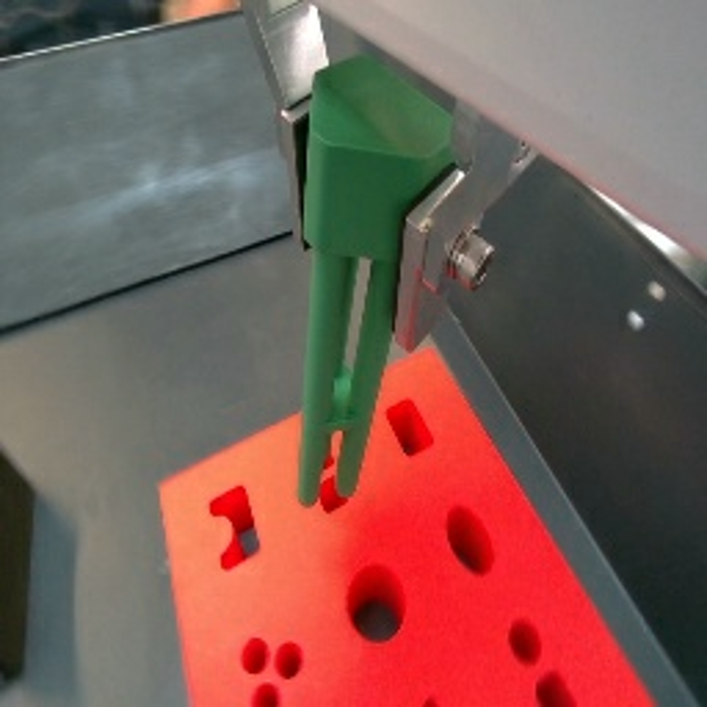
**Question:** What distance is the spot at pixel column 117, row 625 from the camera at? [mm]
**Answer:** 308 mm

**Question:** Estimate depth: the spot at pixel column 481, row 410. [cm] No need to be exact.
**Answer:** 39 cm

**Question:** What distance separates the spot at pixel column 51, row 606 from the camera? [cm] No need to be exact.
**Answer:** 32 cm

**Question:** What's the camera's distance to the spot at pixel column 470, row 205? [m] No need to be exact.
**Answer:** 0.12 m

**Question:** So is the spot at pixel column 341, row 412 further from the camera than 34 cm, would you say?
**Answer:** No

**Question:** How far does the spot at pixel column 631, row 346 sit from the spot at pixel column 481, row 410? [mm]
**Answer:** 130 mm

